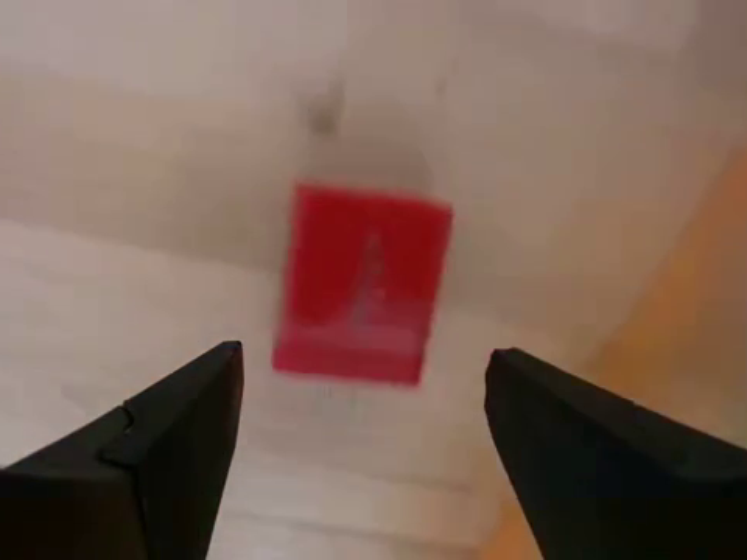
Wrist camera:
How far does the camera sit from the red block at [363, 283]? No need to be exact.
14 centimeters

